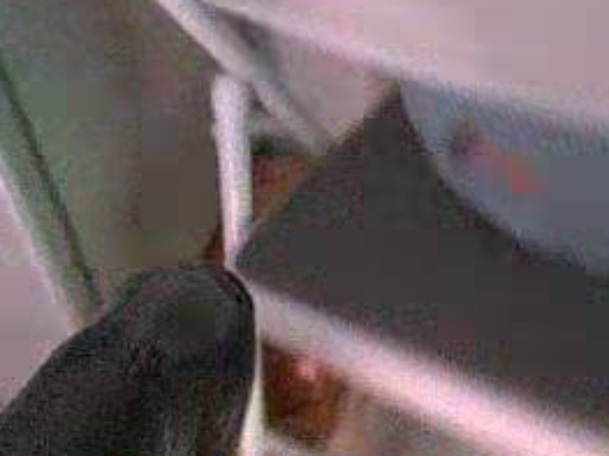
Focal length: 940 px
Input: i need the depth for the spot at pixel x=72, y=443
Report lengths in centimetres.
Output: 7.1 centimetres.
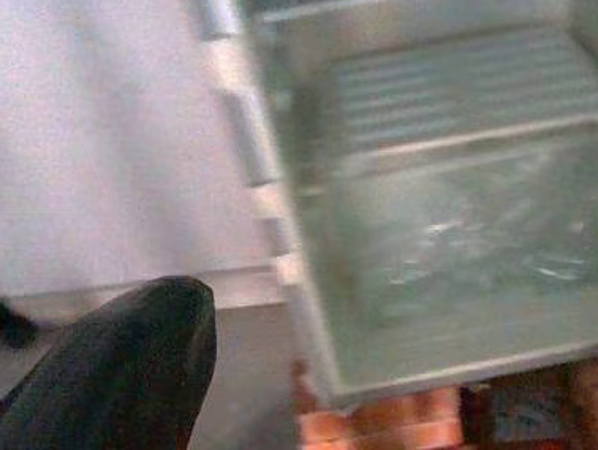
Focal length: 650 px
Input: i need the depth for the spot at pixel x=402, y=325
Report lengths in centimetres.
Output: 77.2 centimetres.
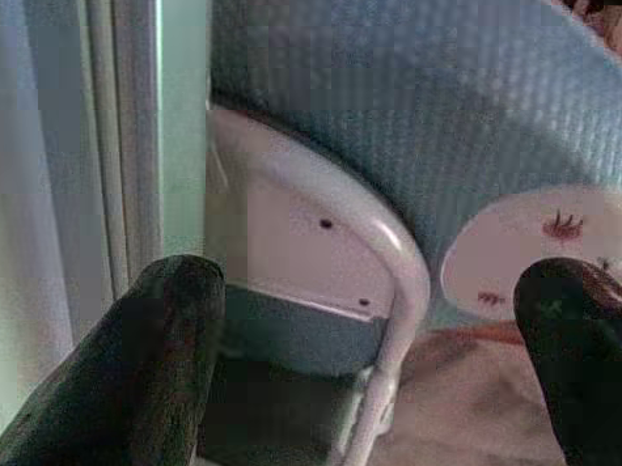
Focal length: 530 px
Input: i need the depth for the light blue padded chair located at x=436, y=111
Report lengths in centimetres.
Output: 30.0 centimetres.
